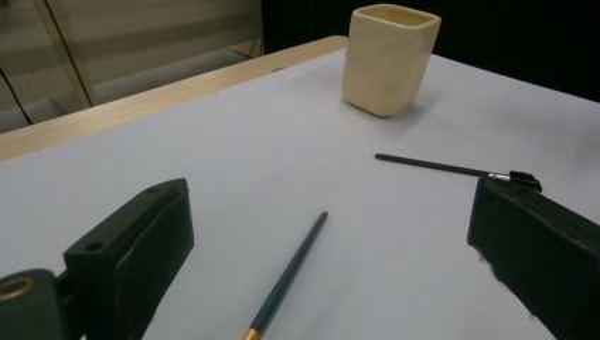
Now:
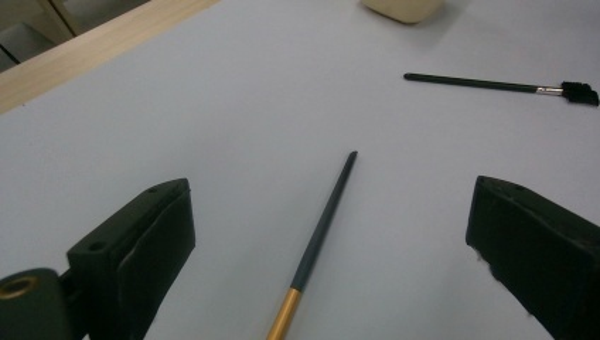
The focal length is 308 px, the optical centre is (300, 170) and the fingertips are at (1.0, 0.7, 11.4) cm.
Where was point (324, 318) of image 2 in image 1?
out of view
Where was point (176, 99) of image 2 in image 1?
[171, 158]
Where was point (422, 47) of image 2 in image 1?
[392, 135]
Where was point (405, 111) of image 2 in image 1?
[374, 183]
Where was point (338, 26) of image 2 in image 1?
[322, 114]
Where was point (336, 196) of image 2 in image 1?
[304, 247]
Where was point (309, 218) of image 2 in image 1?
[277, 266]
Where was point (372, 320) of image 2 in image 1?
out of view
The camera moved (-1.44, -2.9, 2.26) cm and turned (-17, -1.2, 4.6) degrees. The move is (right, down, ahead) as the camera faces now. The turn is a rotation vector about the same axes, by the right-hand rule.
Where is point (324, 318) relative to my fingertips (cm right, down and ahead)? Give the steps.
Match in image 1: out of view, so can't triangulate
Estimated depth ≈ 17.1 cm
Right of the camera = (x - centre x) × depth / focal length = (324 - 300) × 17.1 / 308 = 1.3 cm
Down from the camera = (y - centre y) × depth / focal length = (318 - 170) × 17.1 / 308 = 8.2 cm
Offset = (right, down, depth) - fingertips = (1.3, 8.2, 17.1) - (1.0, 0.7, 11.4) = (0.3, 7.5, 5.7) cm
Between the fingers? no
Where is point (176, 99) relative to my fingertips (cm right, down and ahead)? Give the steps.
Match in image 1: (171, 158)
Lens distortion: small
With the camera's turn undone = (171, 158) rotated by (17, 1.2, -4.6) degrees = (168, 74)
Shift in y = 74 - 99 = -25 px
Pixels from centre = 74 - 170 = -96 px
Depth = (focal length × move down - pixels from centre × move ahead) / shift = (308 × (-2.9) - (-96) × 2.26) / (-25) = (-893.2 - (-216.96)) / (-25) = -676.24 / (-25) = 27.0 cm
Right of the camera = (x - centre x) × depth / focal length = (176 - 300) × 27.0 / 308 = -10.9 cm
Down from the camera = (y - centre y) × depth / focal length = (99 - 170) × 27.0 / 308 = -6.2 cm
Offset = (right, down, depth) - fingertips = (-10.9, -6.2, 27.0) - (1.0, 0.7, 11.4) = (-11.9, -6.9, 15.6) cm
Between the fingers? no
